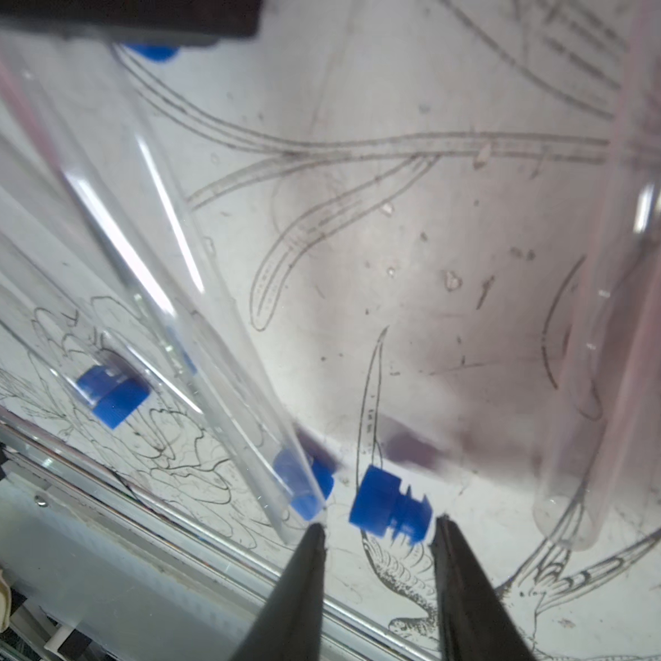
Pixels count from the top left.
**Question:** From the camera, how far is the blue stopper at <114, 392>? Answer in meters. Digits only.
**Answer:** 0.137

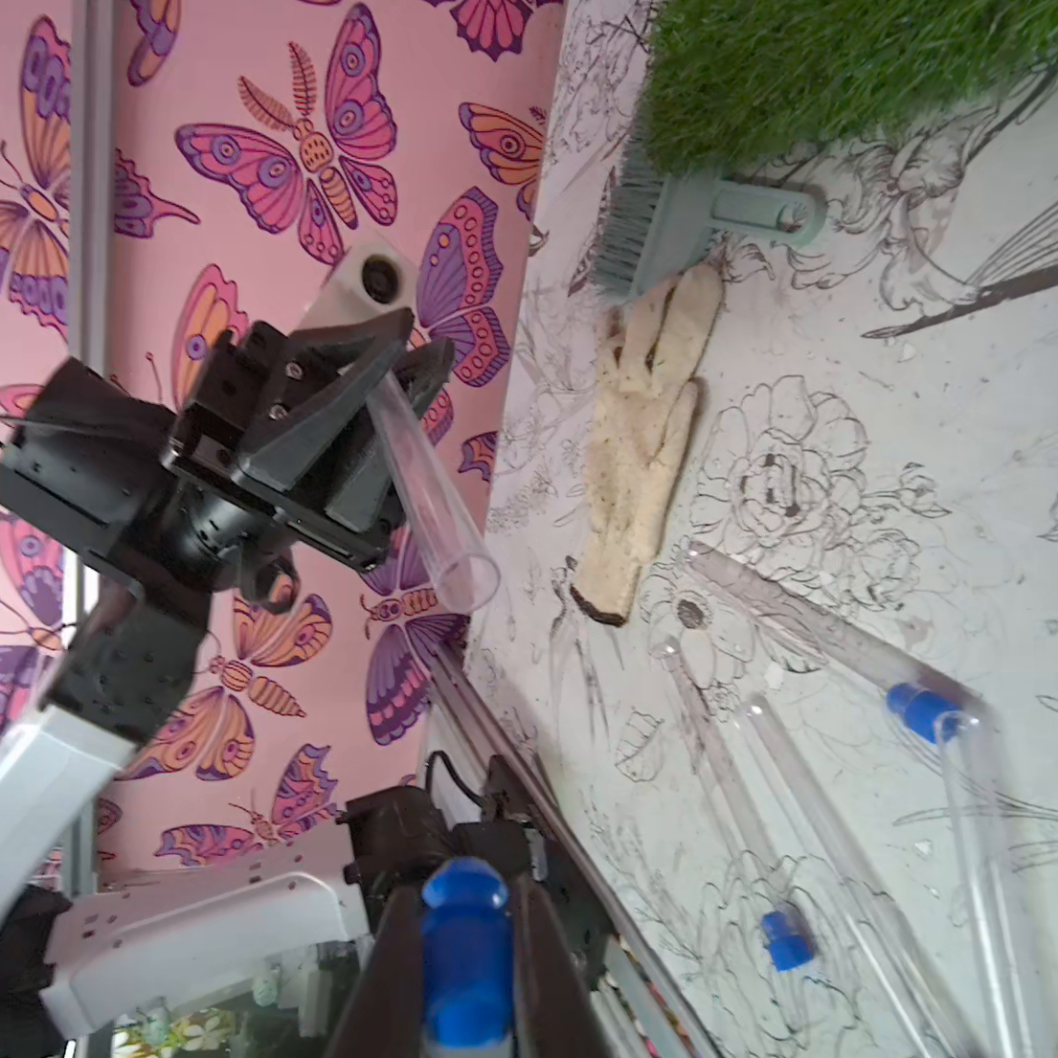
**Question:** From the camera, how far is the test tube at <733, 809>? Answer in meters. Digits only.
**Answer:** 0.331

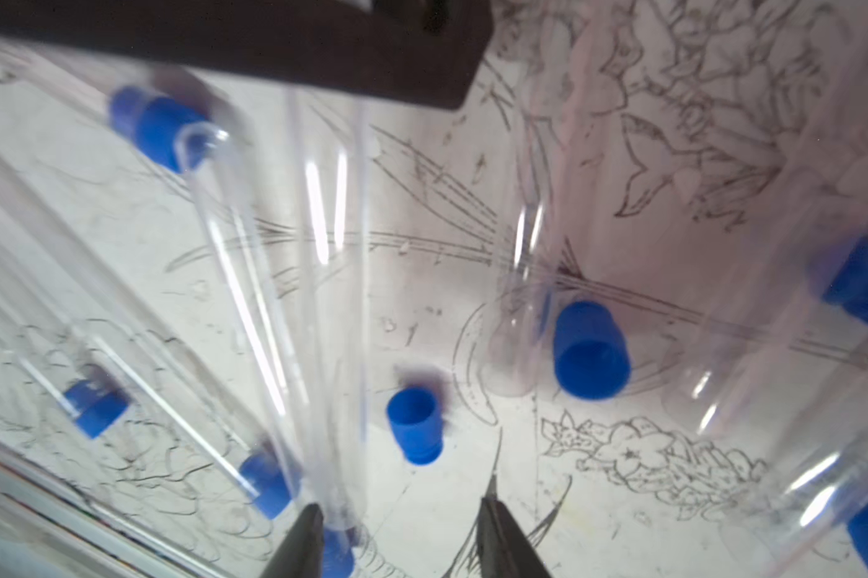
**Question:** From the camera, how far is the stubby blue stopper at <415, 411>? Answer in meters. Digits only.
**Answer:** 0.123

